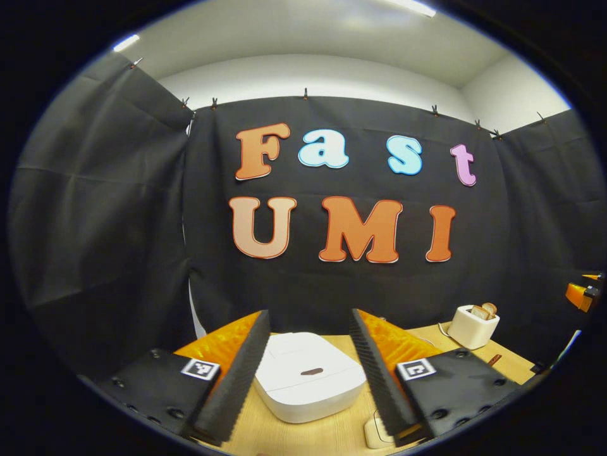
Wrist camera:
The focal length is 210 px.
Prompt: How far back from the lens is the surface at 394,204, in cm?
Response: 85.7 centimeters

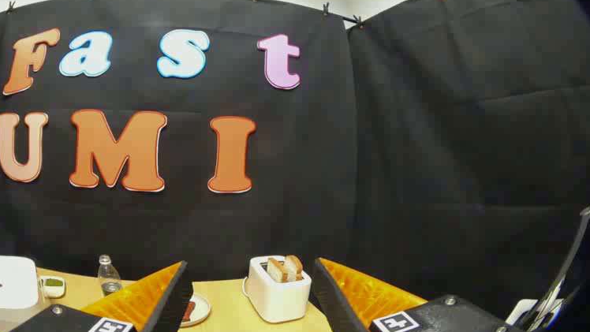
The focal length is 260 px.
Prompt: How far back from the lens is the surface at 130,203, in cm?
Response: 76.2 centimeters

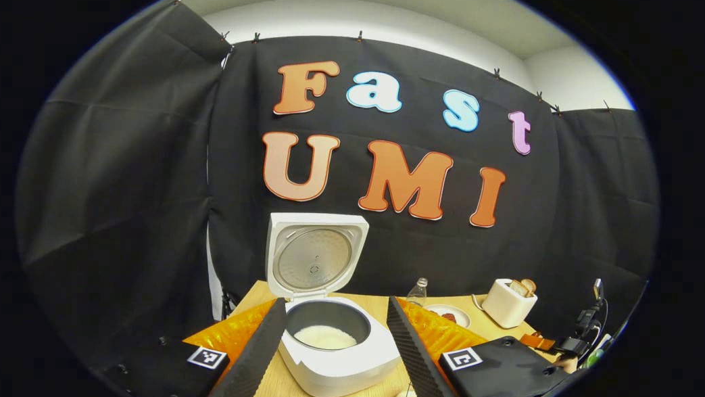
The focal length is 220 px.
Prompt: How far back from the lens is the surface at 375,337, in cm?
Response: 33.8 centimeters

